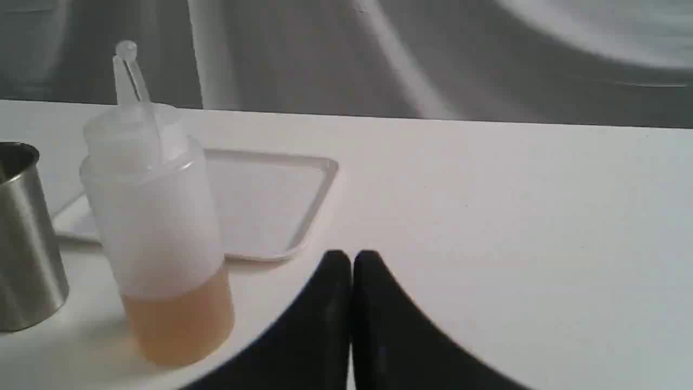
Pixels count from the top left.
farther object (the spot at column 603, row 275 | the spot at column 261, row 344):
the spot at column 603, row 275
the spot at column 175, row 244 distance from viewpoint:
30 cm
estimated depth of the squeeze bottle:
29 cm
